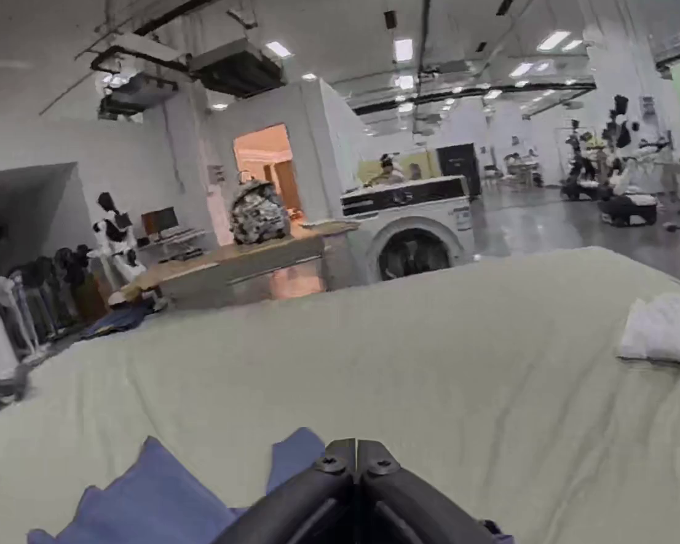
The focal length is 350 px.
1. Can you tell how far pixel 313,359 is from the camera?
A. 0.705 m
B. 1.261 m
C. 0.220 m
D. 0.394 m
A
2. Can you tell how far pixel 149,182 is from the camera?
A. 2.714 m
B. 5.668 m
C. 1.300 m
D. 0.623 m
B
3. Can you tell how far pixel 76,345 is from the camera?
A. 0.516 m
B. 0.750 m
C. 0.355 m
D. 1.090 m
D
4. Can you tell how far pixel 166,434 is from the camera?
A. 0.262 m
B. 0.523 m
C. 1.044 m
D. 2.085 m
B
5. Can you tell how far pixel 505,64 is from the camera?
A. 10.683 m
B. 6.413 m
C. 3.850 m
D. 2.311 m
B
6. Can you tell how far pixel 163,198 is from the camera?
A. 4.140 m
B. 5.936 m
B
